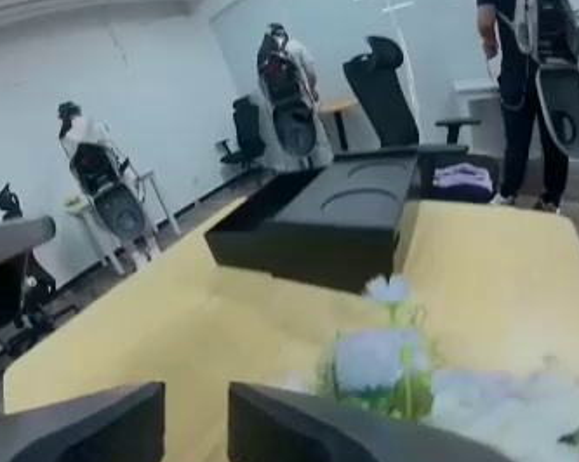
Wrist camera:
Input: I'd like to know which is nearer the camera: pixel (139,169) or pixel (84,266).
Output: pixel (84,266)
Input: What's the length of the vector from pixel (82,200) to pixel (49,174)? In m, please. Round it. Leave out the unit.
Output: 0.4
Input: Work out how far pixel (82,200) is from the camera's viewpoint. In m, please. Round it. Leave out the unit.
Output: 2.0
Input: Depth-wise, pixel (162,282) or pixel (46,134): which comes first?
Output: pixel (162,282)
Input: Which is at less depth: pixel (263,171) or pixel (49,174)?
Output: pixel (49,174)
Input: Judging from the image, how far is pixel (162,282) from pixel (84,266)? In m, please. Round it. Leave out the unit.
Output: 2.5
